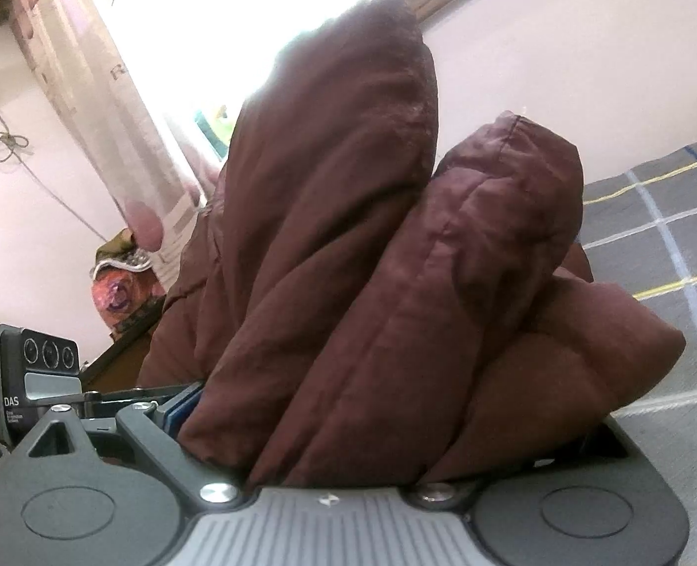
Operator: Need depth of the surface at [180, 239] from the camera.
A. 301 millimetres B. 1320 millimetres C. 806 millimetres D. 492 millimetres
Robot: C
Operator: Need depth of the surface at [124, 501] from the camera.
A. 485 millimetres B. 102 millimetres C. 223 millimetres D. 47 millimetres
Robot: D
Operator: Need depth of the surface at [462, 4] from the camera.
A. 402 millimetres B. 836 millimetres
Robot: A
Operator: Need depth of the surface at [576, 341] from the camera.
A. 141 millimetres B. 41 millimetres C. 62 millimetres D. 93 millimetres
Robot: C
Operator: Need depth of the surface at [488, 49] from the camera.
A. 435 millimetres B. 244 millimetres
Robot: A
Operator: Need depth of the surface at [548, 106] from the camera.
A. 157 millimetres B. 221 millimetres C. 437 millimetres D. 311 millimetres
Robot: C
